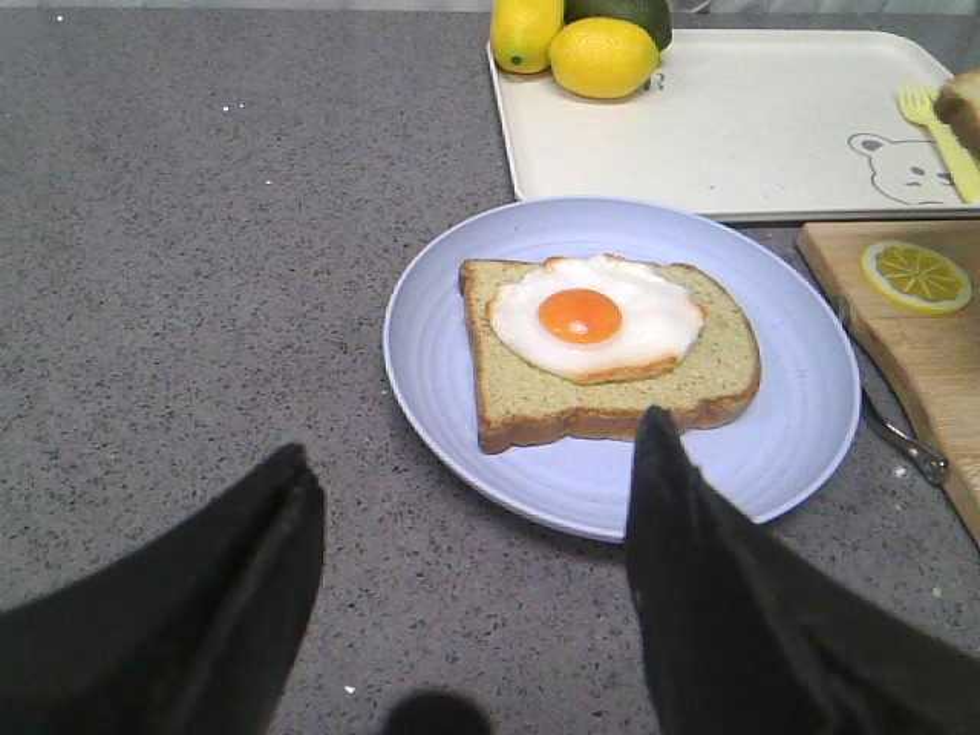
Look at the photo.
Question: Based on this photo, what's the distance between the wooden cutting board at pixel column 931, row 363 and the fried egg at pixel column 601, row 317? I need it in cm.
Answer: roughly 16.9 centimeters

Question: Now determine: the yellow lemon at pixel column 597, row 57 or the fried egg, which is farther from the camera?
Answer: the yellow lemon

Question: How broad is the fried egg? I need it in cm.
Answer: roughly 10.5 centimeters

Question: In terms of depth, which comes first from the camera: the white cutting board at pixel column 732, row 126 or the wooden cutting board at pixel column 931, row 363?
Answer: the wooden cutting board

